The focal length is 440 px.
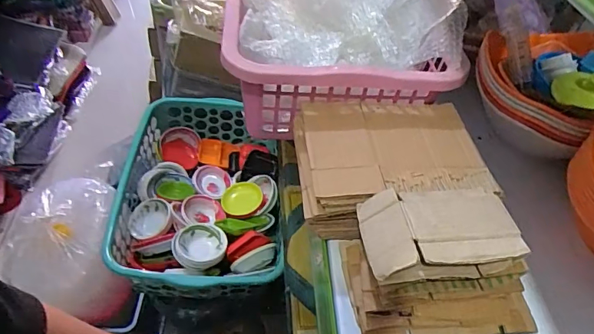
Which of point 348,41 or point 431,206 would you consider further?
point 348,41

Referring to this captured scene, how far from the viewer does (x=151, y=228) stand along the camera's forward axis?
866mm

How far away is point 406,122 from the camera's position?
21.78 inches

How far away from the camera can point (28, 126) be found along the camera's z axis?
1.879 meters

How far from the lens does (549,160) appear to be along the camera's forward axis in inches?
24.35

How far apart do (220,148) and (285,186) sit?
1.123 feet

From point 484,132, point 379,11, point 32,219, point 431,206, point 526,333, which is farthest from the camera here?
point 32,219

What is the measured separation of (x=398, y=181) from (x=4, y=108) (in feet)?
6.397

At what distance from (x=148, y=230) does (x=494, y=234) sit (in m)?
0.663

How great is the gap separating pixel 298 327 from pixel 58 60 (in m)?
2.077

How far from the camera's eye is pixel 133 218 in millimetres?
883

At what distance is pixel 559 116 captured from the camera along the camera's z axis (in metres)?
0.568

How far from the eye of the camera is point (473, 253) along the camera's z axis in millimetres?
385

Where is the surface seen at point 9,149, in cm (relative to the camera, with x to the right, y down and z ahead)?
(-111.5, -6.7, 172.5)

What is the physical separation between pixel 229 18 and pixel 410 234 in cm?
36.0

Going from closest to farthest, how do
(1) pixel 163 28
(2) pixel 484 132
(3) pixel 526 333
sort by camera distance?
(3) pixel 526 333 → (2) pixel 484 132 → (1) pixel 163 28

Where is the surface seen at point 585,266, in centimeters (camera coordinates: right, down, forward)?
(34.5, 11.9, 53.0)

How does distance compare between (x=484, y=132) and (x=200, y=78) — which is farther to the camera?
(x=200, y=78)

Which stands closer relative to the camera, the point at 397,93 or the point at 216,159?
the point at 397,93

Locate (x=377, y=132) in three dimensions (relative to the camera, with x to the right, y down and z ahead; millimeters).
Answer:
(97, -42, 534)

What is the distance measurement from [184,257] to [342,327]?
40.3 cm

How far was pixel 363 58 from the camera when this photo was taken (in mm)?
607

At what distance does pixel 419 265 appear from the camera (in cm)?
39.4
